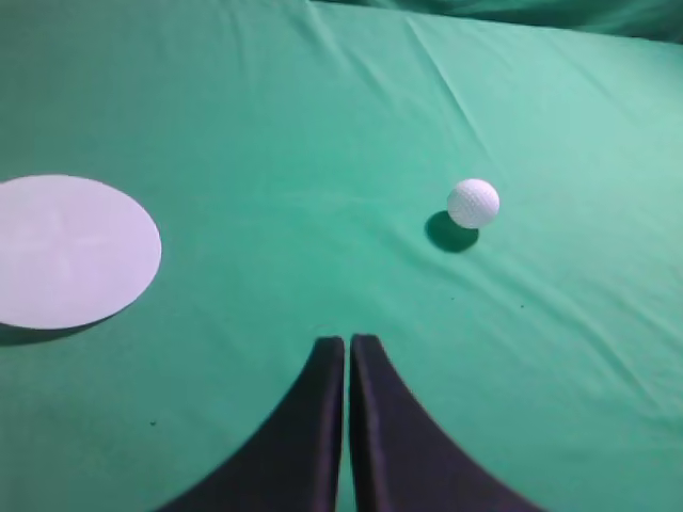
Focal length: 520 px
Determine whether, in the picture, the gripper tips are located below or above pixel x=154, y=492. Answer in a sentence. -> In the picture, the gripper tips are above pixel x=154, y=492.
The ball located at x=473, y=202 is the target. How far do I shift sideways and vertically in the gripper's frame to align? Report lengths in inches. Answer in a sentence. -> In gripper coordinates, pointing the fingers straight at the ball located at x=473, y=202 calls for a shift of 3.8 inches to the right and 1.8 inches down.
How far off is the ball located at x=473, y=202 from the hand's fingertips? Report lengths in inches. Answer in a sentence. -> The ball located at x=473, y=202 sits 11.8 inches from the gripper's fingertips.
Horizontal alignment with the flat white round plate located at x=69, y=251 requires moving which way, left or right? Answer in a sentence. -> In the photo, the flat white round plate located at x=69, y=251 is found to the left of the gripper.
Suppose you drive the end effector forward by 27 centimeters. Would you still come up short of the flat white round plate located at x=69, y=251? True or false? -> False.
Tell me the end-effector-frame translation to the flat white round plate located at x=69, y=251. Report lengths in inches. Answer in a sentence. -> The TCP reaches the flat white round plate located at x=69, y=251 after a tool-frame translation of 6.7 inches to the left, 2.0 inches down and 7.7 inches forward.
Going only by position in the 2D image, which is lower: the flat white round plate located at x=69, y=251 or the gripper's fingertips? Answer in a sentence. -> The gripper's fingertips are lower in the 2D image.
